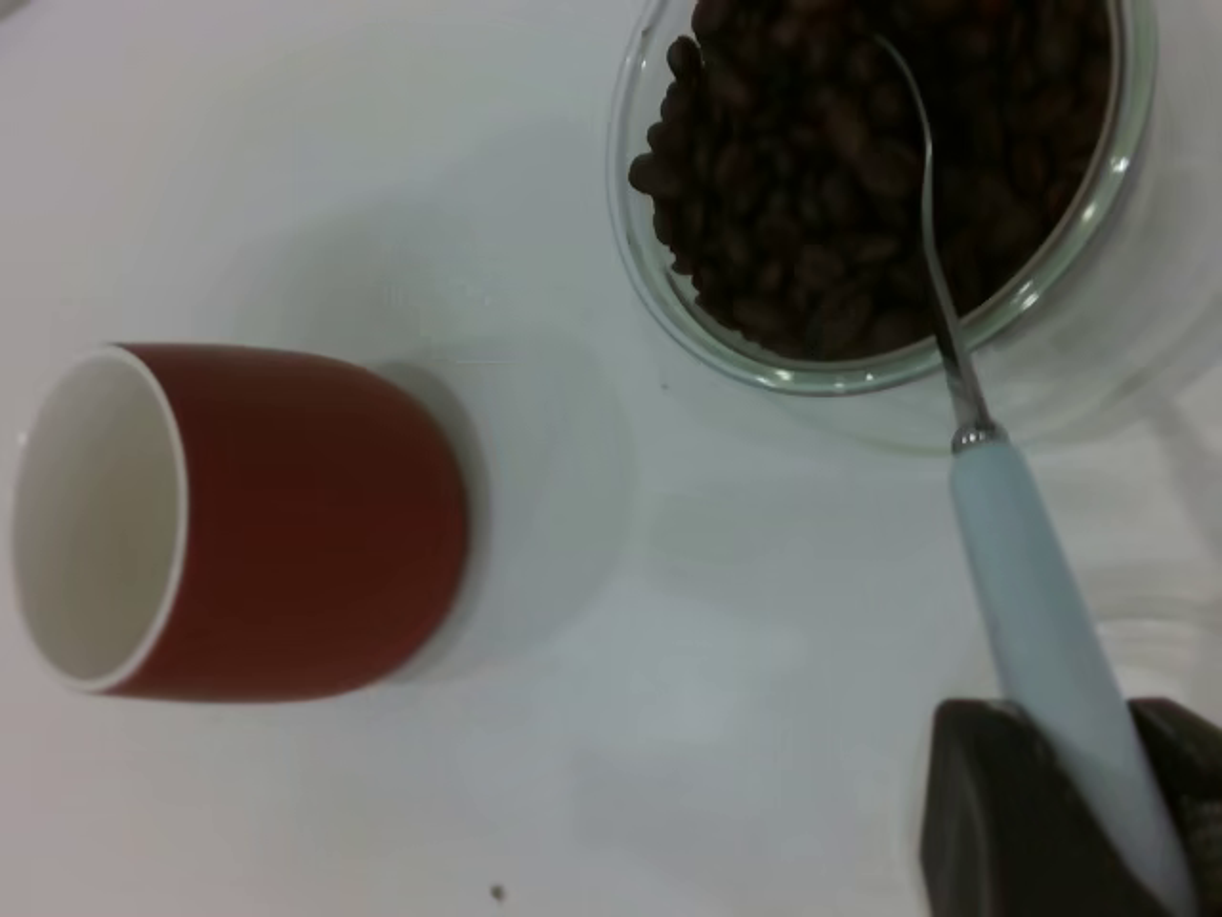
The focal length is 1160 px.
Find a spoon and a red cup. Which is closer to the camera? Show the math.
Spoon: at (1051, 660), depth ≈ 11.9 cm
Red cup: at (239, 516), depth ≈ 25.4 cm
Compare the depths: 11.9 < 25.4
Closer: spoon
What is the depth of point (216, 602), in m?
0.253
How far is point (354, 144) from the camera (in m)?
0.360
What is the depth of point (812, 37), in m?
0.184
